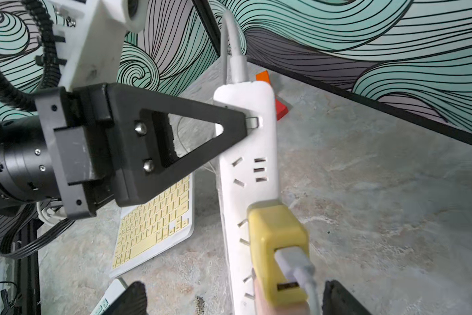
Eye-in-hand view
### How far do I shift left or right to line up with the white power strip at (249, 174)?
Right 1.3 cm.

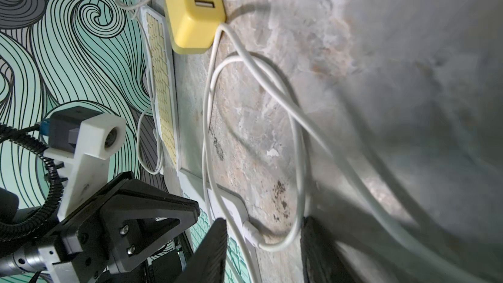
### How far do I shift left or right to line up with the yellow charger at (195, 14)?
Left 3.9 cm.

